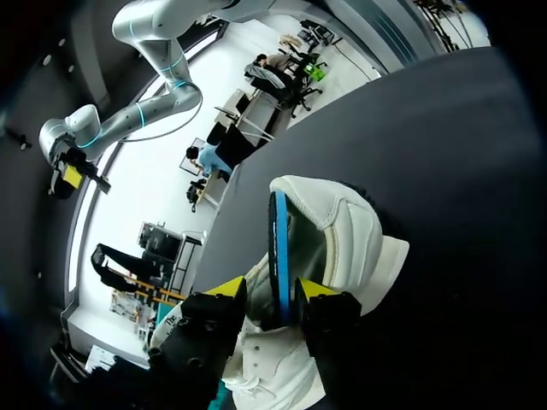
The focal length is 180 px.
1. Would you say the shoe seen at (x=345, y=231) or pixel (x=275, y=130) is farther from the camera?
Pixel (x=275, y=130) lies farther out.
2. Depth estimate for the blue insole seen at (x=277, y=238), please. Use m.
It's about 0.10 m away.
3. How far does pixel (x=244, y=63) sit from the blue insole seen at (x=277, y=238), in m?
4.67 m
